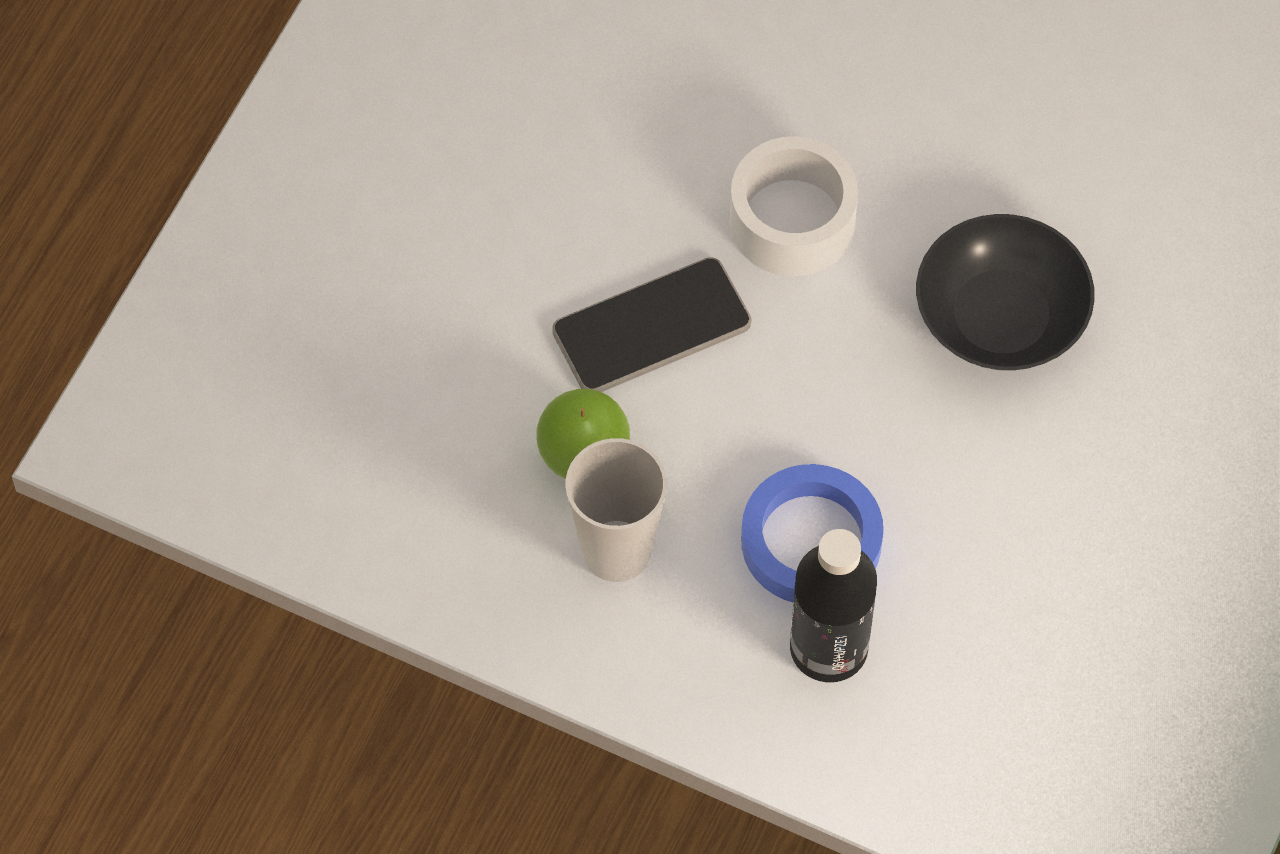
Question: Relative to the camera, is the surface at column 241, row 7 nearer than the bowl at column 1005, row 292?
Answer: Nope.

Question: Where along the depth axis is the surface at column 578, row 425, counting from the camera, in m?
Answer: Somewhere near 2.97 metres.

Question: Has the bottle at column 833, row 608 got more than 7 metres of space between it and the camera?
Answer: Nope.

Question: i need the depth for the phone at column 651, row 325
(in m)
Answer: Looks like 3.07 metres.

Question: Determine whether the surface at column 32, row 367 is positioned farther from the camera than the surface at column 428, row 179.
Answer: Yep.

Question: What is the depth value of the surface at column 986, row 215, in m?
Answer: The camera is 3.09 metres from the surface at column 986, row 215.

Question: In this picture, how far from the camera is the surface at column 621, row 478, in m?
Answer: Somewhere near 2.95 metres.

Question: Find the distance between the surface at column 1155, row 578 and the camera. (in m)
Answer: Around 2.99 metres.

